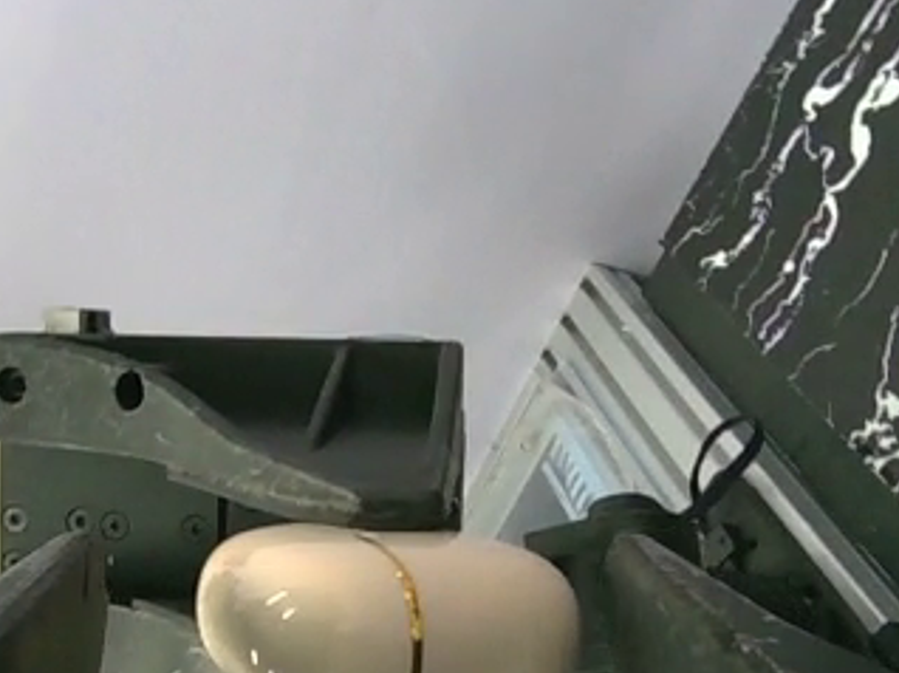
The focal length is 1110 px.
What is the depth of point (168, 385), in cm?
20.5
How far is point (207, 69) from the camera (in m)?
0.626
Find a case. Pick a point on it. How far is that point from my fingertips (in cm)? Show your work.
Where the fingertips would meet: pixel (345, 552), depth ≈ 14.9 cm
Case: pixel (385, 626), depth ≈ 12.9 cm
Ahead = object depth - fingertip depth = 12.9 - 14.9 = -2.0 cm
Right of the fingertips ≈ 0.5 cm
Down from the fingertips ≈ 0.6 cm
Distance = √(ahead² + right² + down²) = √((-2.0)² + 0.5² + 0.6²) = 2.1 cm
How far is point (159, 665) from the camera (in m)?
0.205
